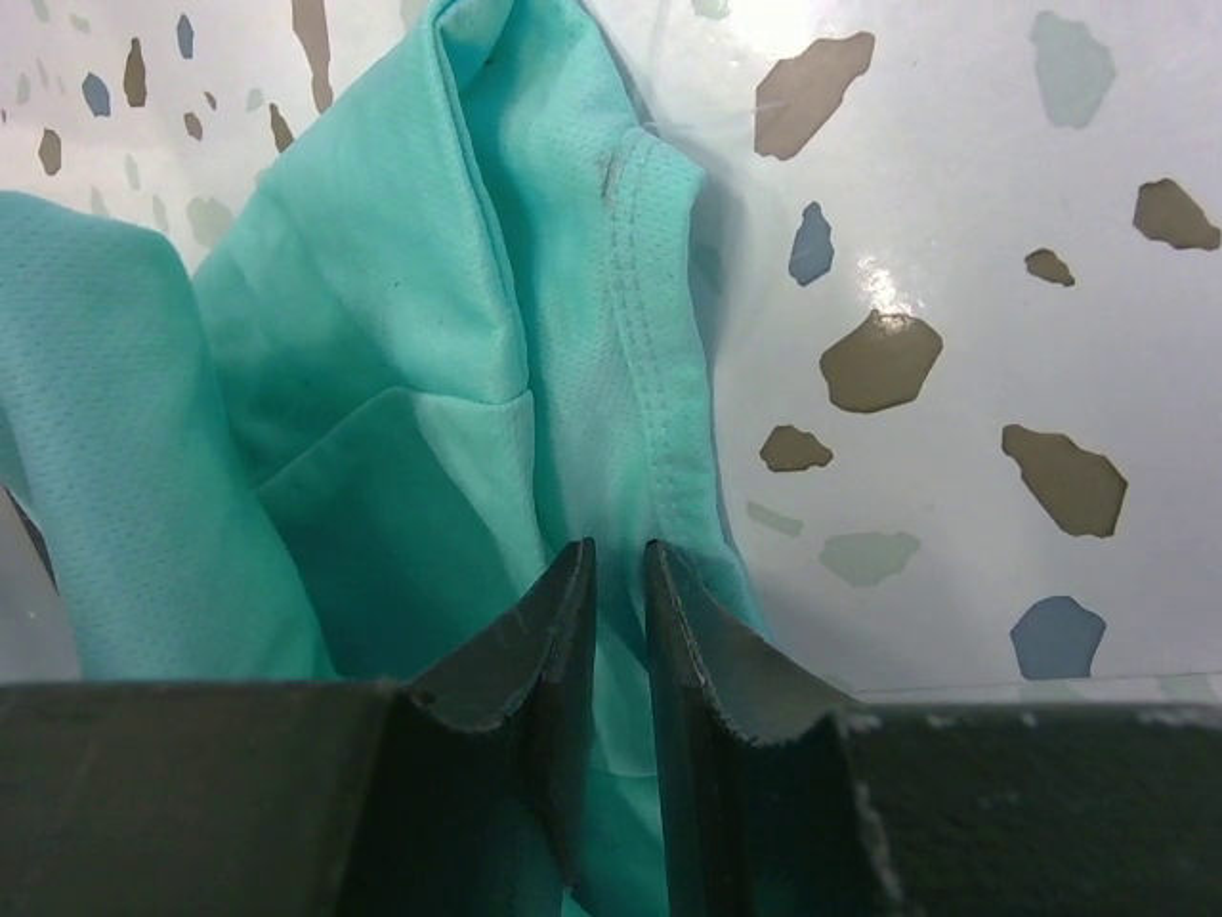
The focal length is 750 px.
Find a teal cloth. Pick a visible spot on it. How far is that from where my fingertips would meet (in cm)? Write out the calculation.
Where the fingertips would meet: pixel (619, 560), depth: about 14.9 cm
Teal cloth: pixel (440, 335), depth: about 14.0 cm
Ahead = object depth - fingertip depth = 14.0 - 14.9 = -0.9 cm
Right of the fingertips: about -3.3 cm
Down from the fingertips: about -4.3 cm
Total distance = sqrt(ahead^2 + right^2 + down^2) = sqrt((-0.9)^2 + (-3.3)^2 + (-4.3)^2) = 5.5 cm
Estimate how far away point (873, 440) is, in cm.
11.9
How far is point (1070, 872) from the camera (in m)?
0.029
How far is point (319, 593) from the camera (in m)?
0.187
